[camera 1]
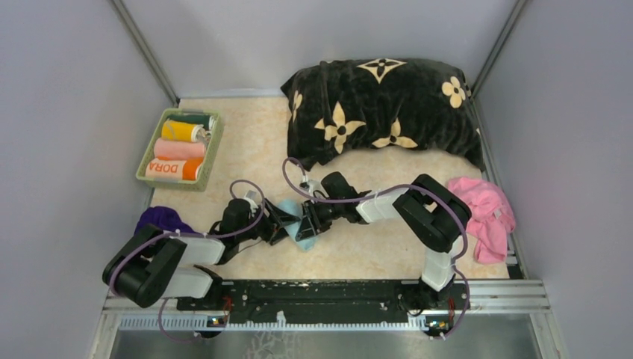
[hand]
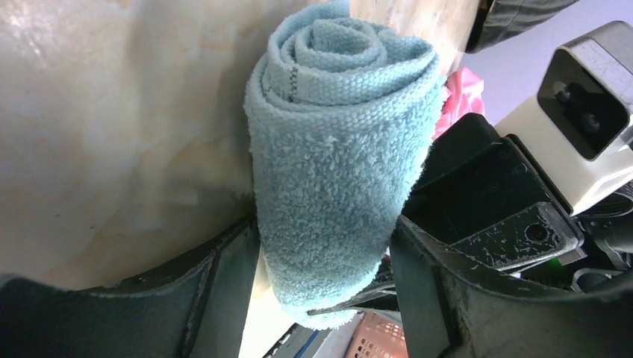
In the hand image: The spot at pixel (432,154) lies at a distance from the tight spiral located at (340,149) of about 10 centimeters.
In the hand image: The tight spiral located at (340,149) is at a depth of 8 centimeters.
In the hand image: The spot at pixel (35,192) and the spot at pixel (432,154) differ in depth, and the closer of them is the spot at pixel (35,192).
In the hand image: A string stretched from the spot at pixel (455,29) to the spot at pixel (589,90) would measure 39 centimeters.
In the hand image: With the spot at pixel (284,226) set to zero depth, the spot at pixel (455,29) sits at 34 centimeters.
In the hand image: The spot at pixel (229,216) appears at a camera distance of 13 centimeters.
